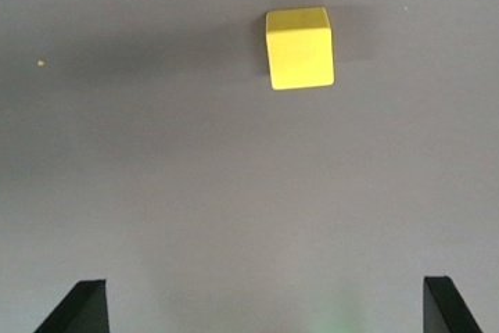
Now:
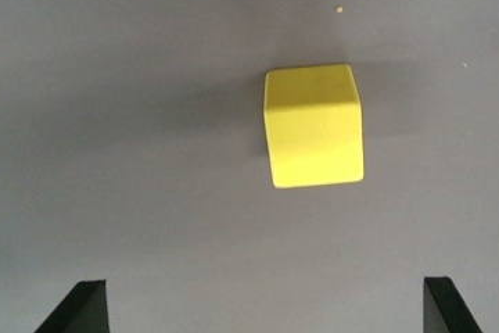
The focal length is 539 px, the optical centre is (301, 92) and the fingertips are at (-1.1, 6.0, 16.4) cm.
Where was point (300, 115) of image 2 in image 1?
[289, 36]
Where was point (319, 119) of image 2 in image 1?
[302, 38]
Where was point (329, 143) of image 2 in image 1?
[309, 56]
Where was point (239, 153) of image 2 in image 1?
[247, 72]
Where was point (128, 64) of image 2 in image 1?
[168, 7]
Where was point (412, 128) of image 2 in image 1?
[369, 53]
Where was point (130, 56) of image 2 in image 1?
[170, 1]
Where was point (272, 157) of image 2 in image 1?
[271, 67]
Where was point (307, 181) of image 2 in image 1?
[295, 84]
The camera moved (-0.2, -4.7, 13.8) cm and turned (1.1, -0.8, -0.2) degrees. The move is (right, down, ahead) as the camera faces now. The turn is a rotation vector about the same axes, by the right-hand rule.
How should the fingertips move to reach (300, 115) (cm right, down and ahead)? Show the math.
In image 1: (289, 36)
Lens distortion: small
With the camera's turn undone = (289, 36) rotated by (-1.1, 0.8, 0.2) degrees = (297, 46)
Shift in y = 46 - 115 = -69 px
Pixels from centre = 46 - 92 = -46 px
Depth = (focal length × move down - pixels from centre × move ahead) / shift = (539 × (-4.7) - (-46) × 13.8) / (-69) = (-2533.3 - (-634.8)) / (-69) = -1898.5 / (-69) = 27.5 cm
Right of the camera = (x - centre x) × depth / focal length = (300 - 301) × 27.5 / 539 = -0.1 cm
Down from the camera = (y - centre y) × depth / focal length = (115 - 92) × 27.5 / 539 = 1.2 cm
Offset = (right, down, depth) - fingertips = (-0.1, 1.2, 27.5) - (-1.1, 6.0, 16.4) = (1.0, -4.8, 11.1) cm
Would the fingertips close on that exact spot? no
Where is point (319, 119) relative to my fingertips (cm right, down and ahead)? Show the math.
In image 1: (302, 38)
Lens distortion: small
With the camera's turn undone = (302, 38) rotated by (-1.1, 0.8, 0.2) degrees = (310, 48)
Shift in y = 48 - 119 = -71 px
Pixels from centre = 48 - 92 = -44 px
Depth = (focal length × move down - pixels from centre × move ahead) / shift = (539 × (-4.7) - (-44) × 13.8) / (-71) = (-2533.3 - (-607.2)) / (-71) = -1926.1 / (-71) = 27.1 cm
Right of the camera = (x - centre x) × depth / focal length = (319 - 301) × 27.1 / 539 = 0.9 cm
Down from the camera = (y - centre y) × depth / focal length = (119 - 92) × 27.1 / 539 = 1.4 cm
Offset = (right, down, depth) - fingertips = (0.9, 1.4, 27.1) - (-1.1, 6.0, 16.4) = (2.0, -4.6, 10.7) cm
Would the fingertips close on that exact spot? no
